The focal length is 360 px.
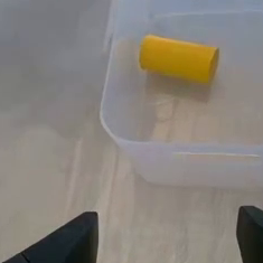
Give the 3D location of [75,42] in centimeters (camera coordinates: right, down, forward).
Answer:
(-5.5, -8.7, 36.4)

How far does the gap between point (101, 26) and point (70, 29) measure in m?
0.032

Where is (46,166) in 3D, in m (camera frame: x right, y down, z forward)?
(-0.071, 0.029, 0.300)

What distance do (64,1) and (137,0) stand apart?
9.9 cm

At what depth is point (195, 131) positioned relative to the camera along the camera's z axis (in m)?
0.296

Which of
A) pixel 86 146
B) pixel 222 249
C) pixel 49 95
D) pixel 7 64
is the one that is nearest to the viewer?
pixel 222 249

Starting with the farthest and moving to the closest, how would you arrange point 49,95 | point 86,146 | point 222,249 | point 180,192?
point 49,95, point 86,146, point 180,192, point 222,249

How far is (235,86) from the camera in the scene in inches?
12.25

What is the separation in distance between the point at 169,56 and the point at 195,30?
0.212ft

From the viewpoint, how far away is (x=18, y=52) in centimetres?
36.9

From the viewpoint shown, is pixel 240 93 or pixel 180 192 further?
pixel 240 93

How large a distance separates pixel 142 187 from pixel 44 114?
11.5cm

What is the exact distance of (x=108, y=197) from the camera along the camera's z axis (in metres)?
0.278

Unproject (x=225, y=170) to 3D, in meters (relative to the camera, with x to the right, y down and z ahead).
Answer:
(0.061, 0.026, 0.236)

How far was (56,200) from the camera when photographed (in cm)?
28.3

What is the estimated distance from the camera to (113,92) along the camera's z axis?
293 mm

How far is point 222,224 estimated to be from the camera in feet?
0.839

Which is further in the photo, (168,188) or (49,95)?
(49,95)

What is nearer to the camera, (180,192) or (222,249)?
(222,249)

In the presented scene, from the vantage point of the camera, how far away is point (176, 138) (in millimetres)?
295

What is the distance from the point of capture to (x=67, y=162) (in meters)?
0.299

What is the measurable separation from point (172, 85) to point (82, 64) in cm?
9.0

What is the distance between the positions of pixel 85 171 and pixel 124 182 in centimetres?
3.4
